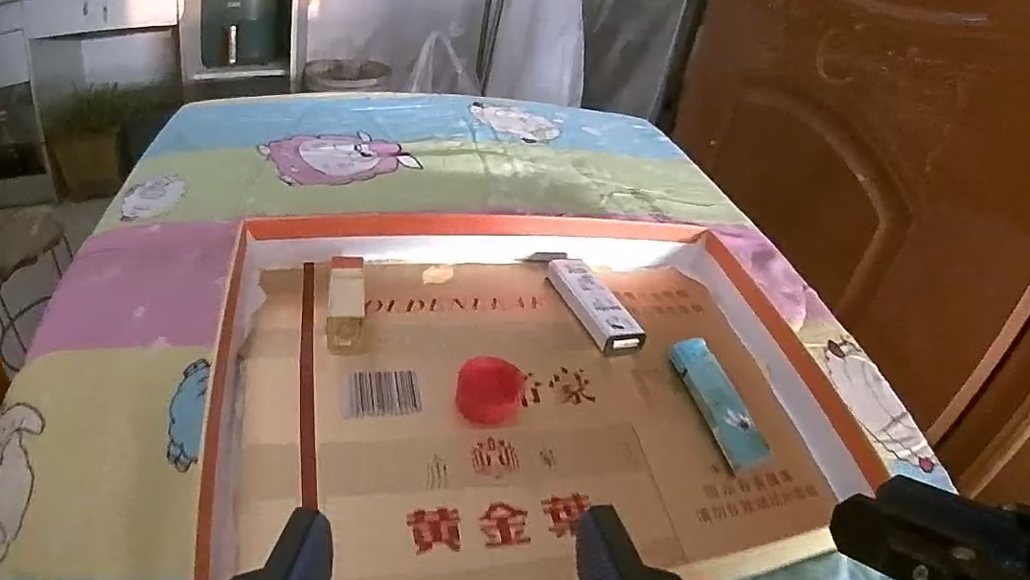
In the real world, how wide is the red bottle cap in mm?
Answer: 29 millimeters
